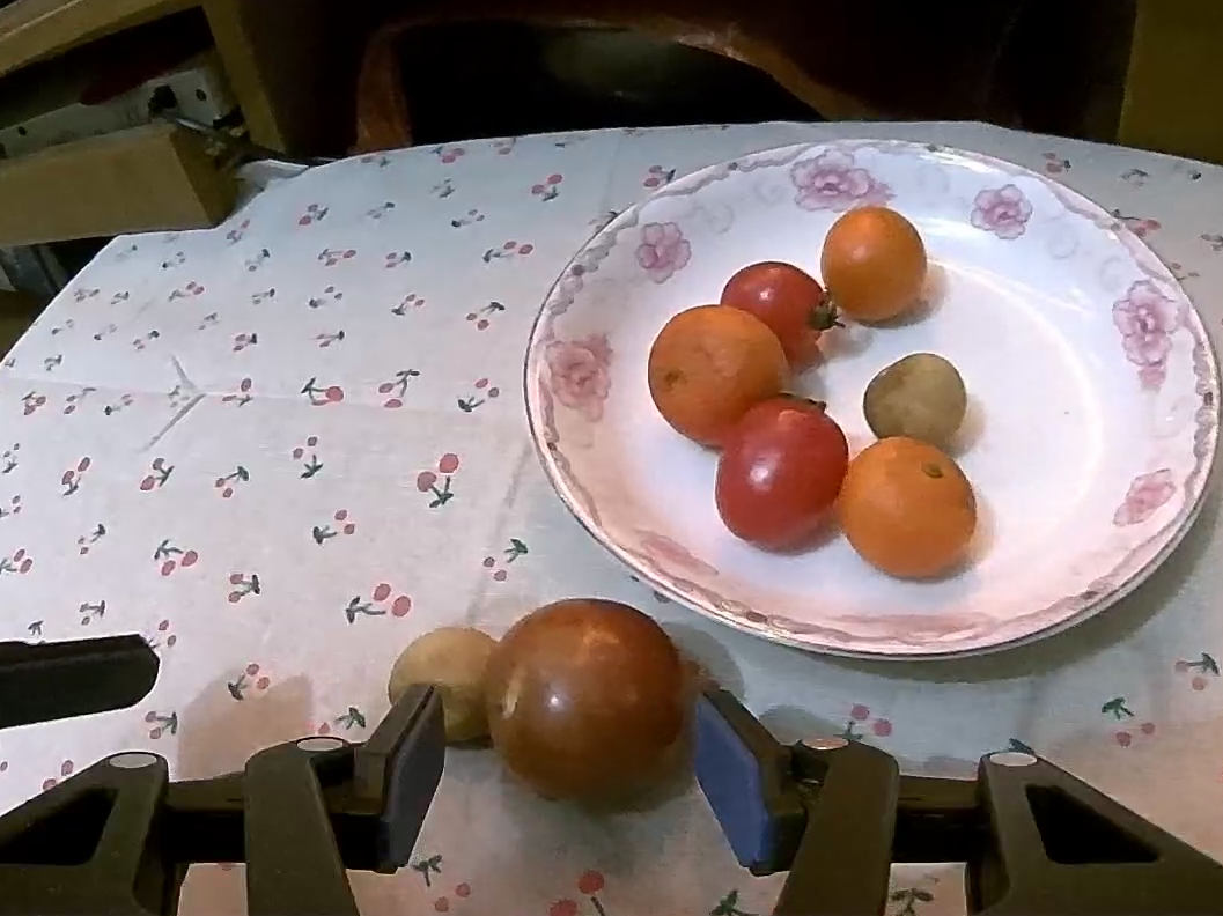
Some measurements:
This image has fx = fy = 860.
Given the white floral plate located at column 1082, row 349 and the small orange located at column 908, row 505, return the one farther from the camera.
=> The white floral plate.
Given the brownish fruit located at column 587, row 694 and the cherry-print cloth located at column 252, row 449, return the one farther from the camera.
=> The cherry-print cloth.
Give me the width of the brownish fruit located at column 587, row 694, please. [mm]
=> ~35 millimetres.
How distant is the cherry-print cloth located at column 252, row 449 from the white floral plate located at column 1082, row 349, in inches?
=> ~10.2 inches.
